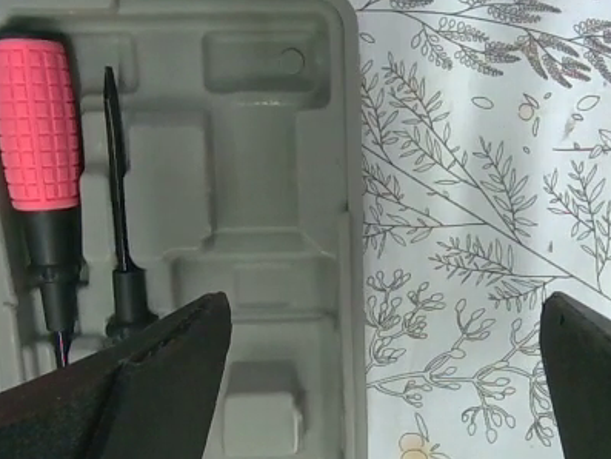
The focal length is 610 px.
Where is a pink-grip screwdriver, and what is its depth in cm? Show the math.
Location: (33, 87)
Opposite edges: (13, 204), (77, 196)
Apparent size = sqrt((77 - 13)**2 + (204 - 196)**2) = 64 px
Physical size ~ 1.9 cm
Distance from the camera = focal length * physical size / apparent size = 610 * 1.9 / 64 = 18.1 cm
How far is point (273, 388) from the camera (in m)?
0.21
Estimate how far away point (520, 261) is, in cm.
23.0
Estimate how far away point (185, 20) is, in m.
0.19
